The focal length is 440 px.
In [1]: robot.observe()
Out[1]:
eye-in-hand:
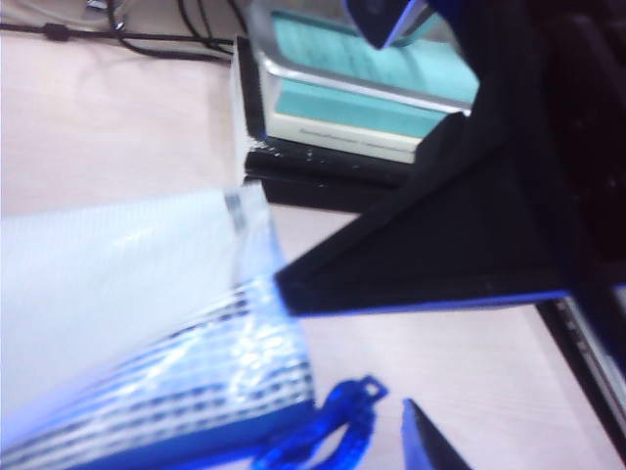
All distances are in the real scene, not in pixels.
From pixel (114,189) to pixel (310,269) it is 307 mm.
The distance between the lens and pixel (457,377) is 346 mm.
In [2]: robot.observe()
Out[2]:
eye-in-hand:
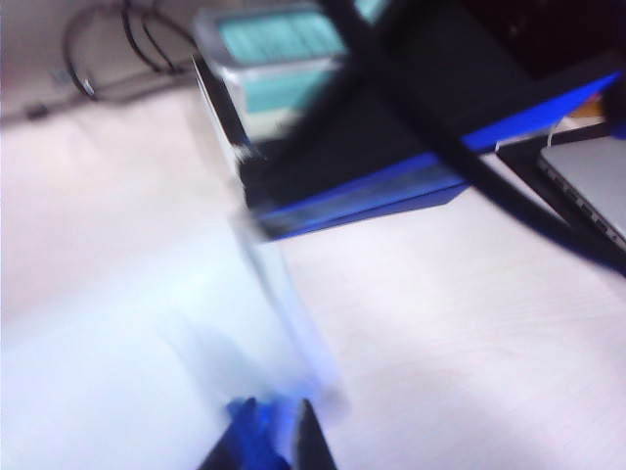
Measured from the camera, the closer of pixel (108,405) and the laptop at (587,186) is pixel (108,405).
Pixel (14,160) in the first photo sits 344 mm from the camera.
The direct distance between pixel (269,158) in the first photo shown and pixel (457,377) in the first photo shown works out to 237 mm.
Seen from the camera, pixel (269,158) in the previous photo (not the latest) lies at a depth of 388 mm.
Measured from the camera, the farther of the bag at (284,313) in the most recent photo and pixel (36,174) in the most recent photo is pixel (36,174) in the most recent photo.
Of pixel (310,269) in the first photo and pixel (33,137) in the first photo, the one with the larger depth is pixel (33,137) in the first photo.
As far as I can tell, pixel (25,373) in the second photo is 300 mm from the camera.
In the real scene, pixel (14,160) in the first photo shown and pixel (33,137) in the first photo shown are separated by 31 mm, point to point.
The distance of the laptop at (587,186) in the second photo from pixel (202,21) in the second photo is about 416 mm.
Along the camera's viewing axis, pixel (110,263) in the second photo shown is 367 mm out.
